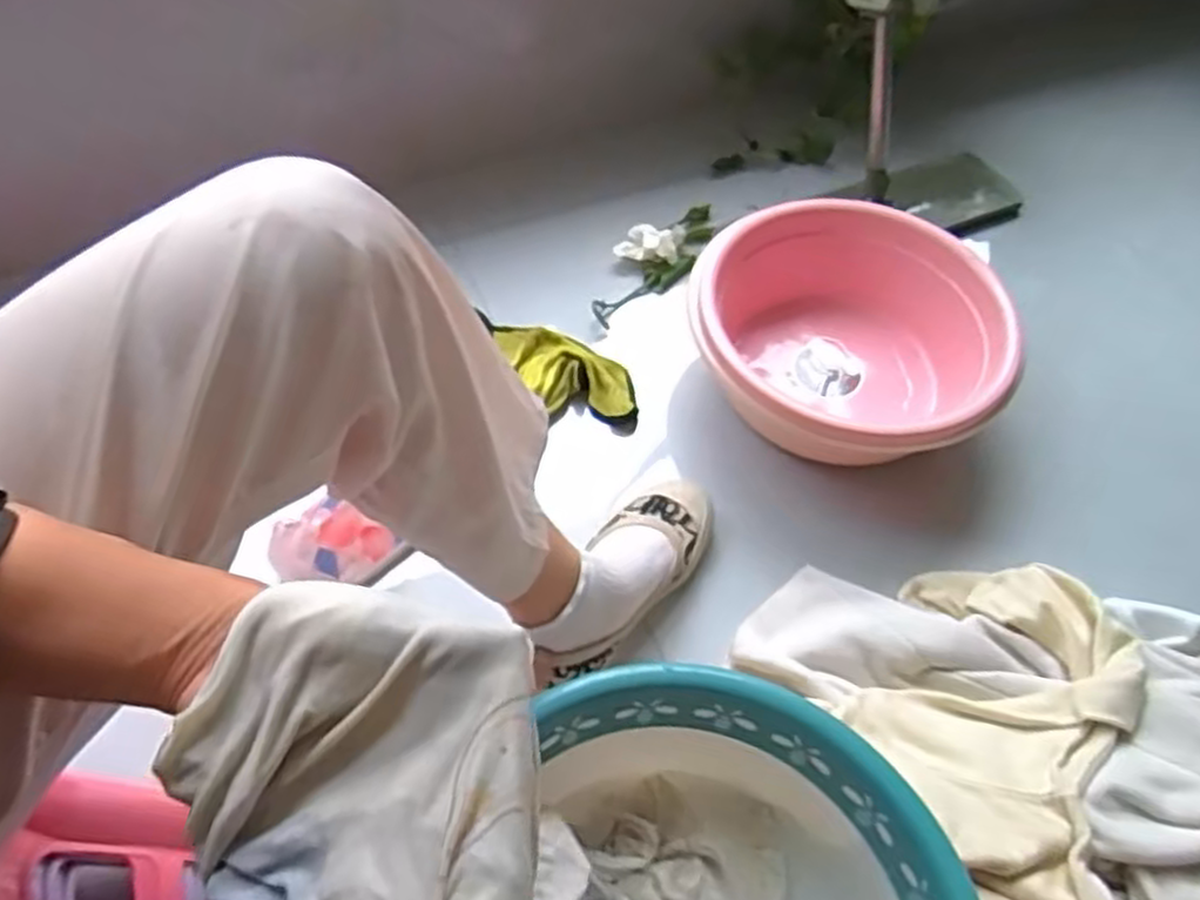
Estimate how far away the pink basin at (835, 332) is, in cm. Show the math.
Endpoints: (691, 330), (1021, 330)
True size ≈ 34.7 cm
Size in the image = 1021 - 691 = 330 px
Focal length ≈ 840 px
Distance = focal length × true size / size in the image = 840 × 34.7 / 330 = 88.3 cm
